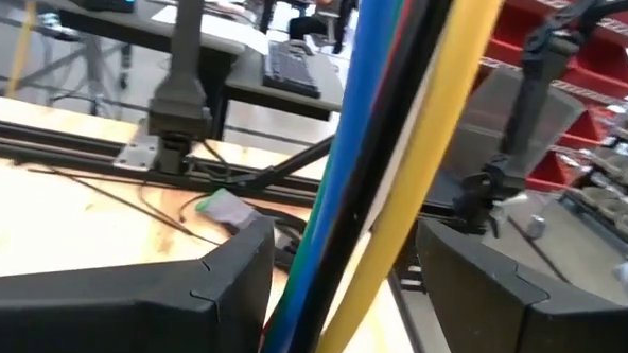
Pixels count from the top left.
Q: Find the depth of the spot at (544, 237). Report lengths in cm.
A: 267.3 centimeters or so.
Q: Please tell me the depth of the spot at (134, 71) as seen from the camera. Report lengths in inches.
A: 112.0 inches.
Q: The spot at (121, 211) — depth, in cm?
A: Looks like 50.3 centimeters.
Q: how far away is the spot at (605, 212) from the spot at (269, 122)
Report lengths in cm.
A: About 305.8 centimeters, straight-line.
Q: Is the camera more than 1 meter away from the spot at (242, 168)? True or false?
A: false
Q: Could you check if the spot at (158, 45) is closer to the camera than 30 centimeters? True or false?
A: false
